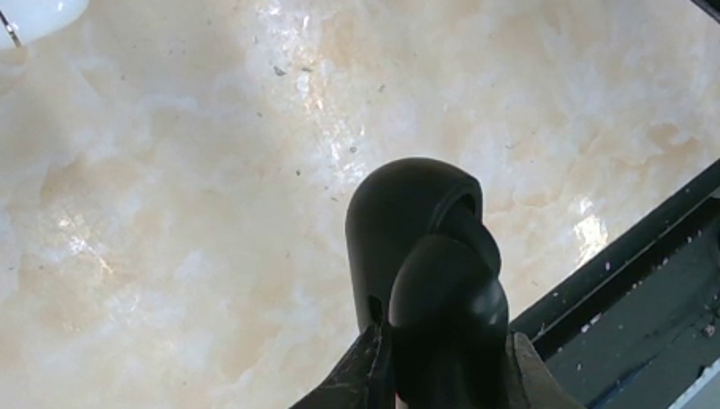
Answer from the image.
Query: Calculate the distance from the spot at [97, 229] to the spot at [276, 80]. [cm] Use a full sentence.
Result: A straight line from the spot at [97, 229] to the spot at [276, 80] would be 8.6 centimetres long.
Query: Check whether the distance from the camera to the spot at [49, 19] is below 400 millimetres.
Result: yep
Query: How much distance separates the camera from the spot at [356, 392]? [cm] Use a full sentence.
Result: From the viewpoint of this photo, the spot at [356, 392] is 10.4 centimetres away.
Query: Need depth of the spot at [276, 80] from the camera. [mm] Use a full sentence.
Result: The distance from the camera to the spot at [276, 80] is 277 millimetres.
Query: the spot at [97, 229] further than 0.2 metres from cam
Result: yep
